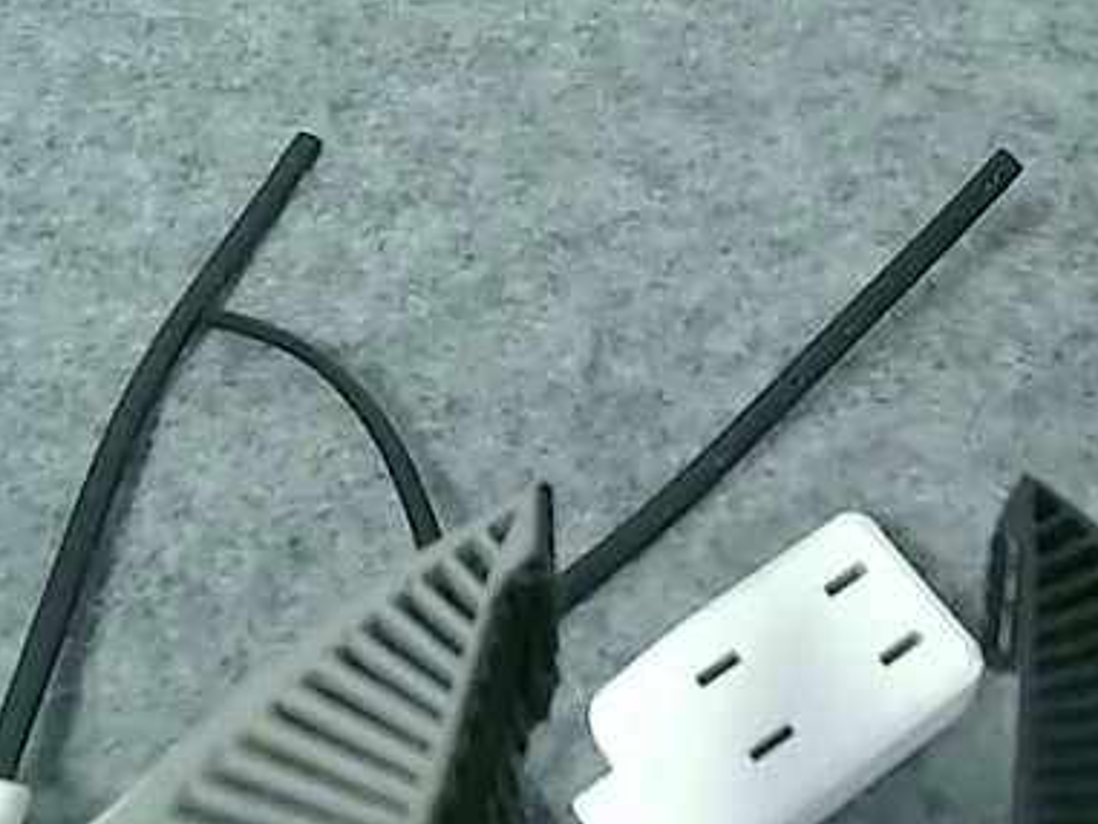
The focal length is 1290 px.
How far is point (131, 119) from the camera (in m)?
0.270
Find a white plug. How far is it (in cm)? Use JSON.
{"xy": [822, 669], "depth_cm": 17.7}
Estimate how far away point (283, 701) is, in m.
0.095
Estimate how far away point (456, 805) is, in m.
0.090
